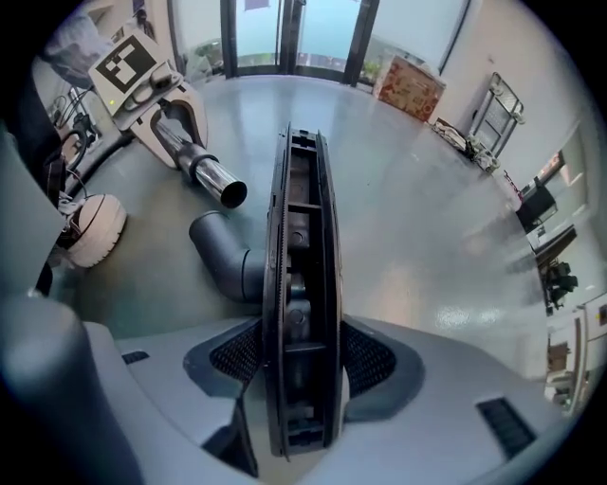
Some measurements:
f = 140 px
Need the closer of the spot at pixel (x=340, y=176) and the spot at pixel (x=274, y=116) to the camera.
The spot at pixel (x=340, y=176)
Between the spot at pixel (x=355, y=200) and the spot at pixel (x=272, y=132), what's closest to the camera?
The spot at pixel (x=355, y=200)
What's the range from the camera to the spot at pixel (x=360, y=153) (inches)?
9.5 inches
how much farther is the spot at pixel (x=379, y=134) compared to the spot at pixel (x=216, y=141)
(in inches)
4.0 inches
What's the spatial distance between the spot at pixel (x=360, y=153) and the spot at pixel (x=274, y=116) (inches)?
9.9 inches
